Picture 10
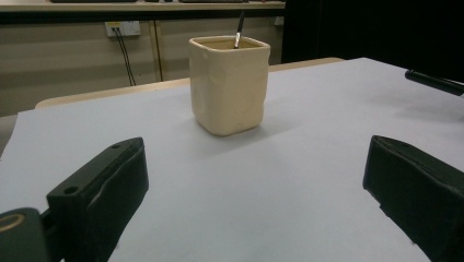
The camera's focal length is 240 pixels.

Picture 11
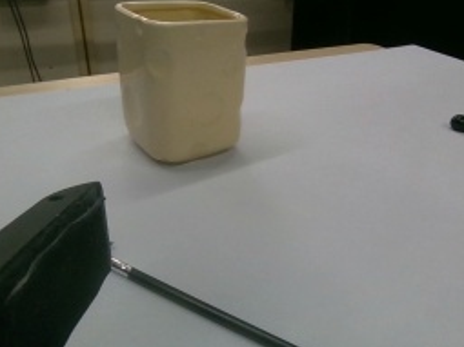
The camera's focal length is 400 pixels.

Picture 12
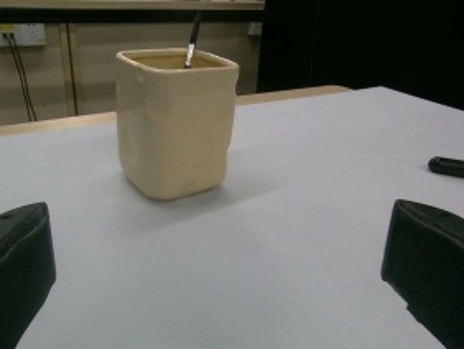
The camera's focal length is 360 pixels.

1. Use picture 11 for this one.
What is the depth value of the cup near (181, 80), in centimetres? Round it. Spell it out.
twenty-seven centimetres
